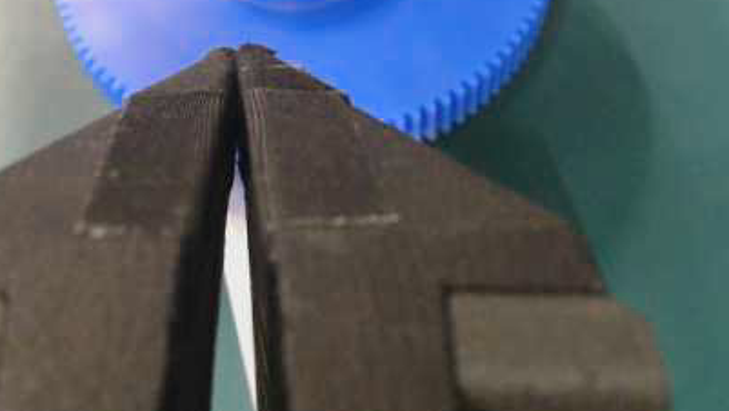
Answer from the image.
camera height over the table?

about 0.312 metres

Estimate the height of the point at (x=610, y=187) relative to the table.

about 0.000 metres

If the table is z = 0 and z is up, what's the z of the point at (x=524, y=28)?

about 0.051 metres

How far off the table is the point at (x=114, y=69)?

about 0.048 metres

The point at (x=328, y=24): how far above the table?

about 0.050 metres

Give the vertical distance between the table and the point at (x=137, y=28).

about 0.049 metres

